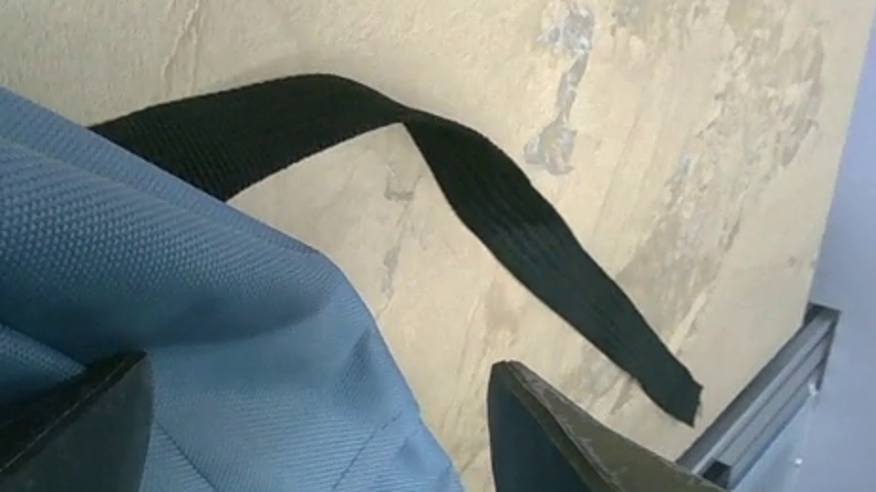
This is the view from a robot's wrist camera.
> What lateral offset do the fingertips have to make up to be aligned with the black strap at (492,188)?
5.0 cm right
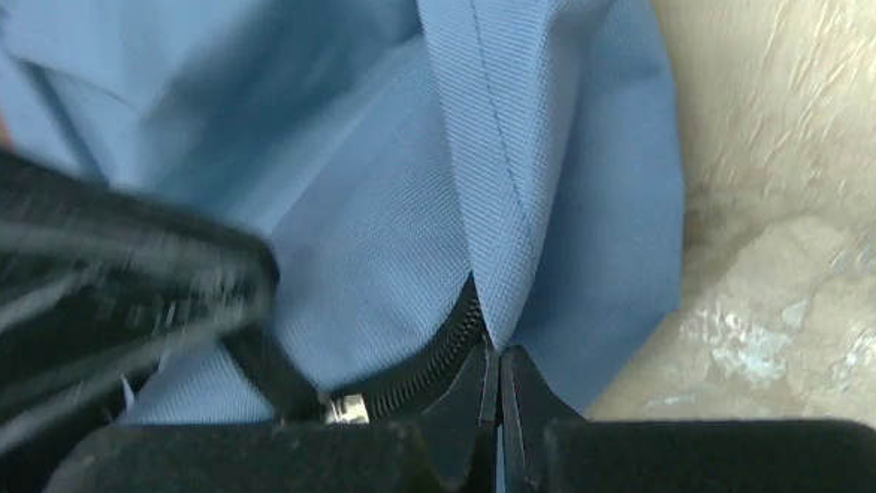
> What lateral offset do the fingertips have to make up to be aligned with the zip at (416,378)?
2.0 cm left
